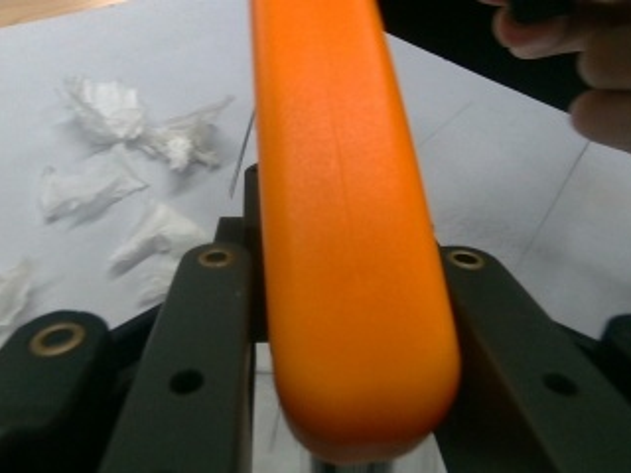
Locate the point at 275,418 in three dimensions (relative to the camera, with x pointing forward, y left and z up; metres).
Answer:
(0.154, 0.015, -0.066)

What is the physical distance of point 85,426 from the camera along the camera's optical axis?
2.17 inches

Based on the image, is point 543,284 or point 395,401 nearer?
point 395,401

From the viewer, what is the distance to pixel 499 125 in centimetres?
35.2

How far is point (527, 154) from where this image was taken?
32.9 centimetres

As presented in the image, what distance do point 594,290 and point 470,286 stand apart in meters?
0.205

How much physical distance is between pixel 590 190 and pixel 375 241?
304 millimetres

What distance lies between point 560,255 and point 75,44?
14.40 inches

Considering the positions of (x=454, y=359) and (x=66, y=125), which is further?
(x=66, y=125)

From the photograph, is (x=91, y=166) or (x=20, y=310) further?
(x=91, y=166)

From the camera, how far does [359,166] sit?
77mm

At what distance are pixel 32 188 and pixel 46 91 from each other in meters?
0.095

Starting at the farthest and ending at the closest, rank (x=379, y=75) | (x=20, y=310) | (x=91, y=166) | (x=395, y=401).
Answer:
(x=91, y=166)
(x=20, y=310)
(x=379, y=75)
(x=395, y=401)

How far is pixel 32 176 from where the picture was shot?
21.2 cm

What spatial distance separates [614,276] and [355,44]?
238 millimetres

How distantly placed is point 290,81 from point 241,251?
3.5 cm

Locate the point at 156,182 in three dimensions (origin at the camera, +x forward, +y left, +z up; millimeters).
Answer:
(227, 87, 30)

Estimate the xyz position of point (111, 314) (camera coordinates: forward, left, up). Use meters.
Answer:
(0.172, 0.085, -0.033)

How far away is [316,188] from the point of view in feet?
0.246

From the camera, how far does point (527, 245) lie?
10.08 inches

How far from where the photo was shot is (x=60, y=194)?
0.681ft

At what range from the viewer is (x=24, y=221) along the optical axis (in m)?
0.193

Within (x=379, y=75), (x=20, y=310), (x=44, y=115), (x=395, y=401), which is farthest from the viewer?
(x=44, y=115)
